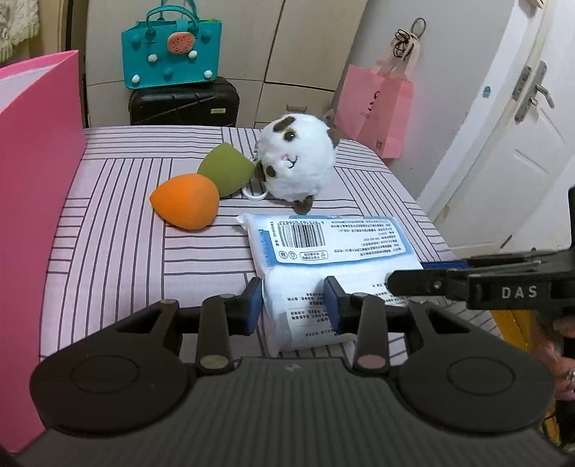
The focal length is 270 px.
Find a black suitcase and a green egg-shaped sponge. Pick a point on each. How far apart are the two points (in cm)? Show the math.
Black suitcase: at (210, 104), depth ≈ 74.8 cm
Green egg-shaped sponge: at (224, 164), depth ≈ 20.7 cm
Offset in the image plane ≈ 36.9 cm
Depth offset = 74.8 - 20.7 = 54.1 cm
Total distance = sqrt(offset in the image plane^2 + depth offset^2) = sqrt(36.9^2 + 54.1^2) = 65.5 cm
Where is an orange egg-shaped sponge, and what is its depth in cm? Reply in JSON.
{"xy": [186, 200], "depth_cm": 17.3}
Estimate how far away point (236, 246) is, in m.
0.20
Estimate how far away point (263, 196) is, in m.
0.24
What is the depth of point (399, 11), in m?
0.71
